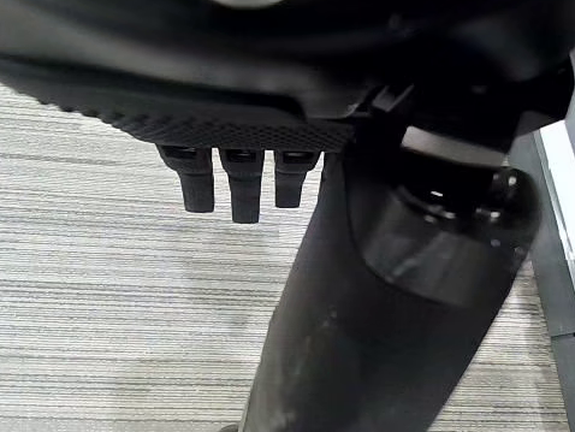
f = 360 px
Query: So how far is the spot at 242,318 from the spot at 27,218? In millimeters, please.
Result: Approximately 387 mm.
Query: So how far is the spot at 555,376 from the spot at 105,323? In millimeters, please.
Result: Approximately 713 mm.
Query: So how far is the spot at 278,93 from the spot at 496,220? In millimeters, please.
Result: Approximately 55 mm.
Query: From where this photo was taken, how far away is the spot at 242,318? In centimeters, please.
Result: I'd estimate 57.3 cm.
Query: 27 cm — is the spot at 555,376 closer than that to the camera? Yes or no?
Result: no
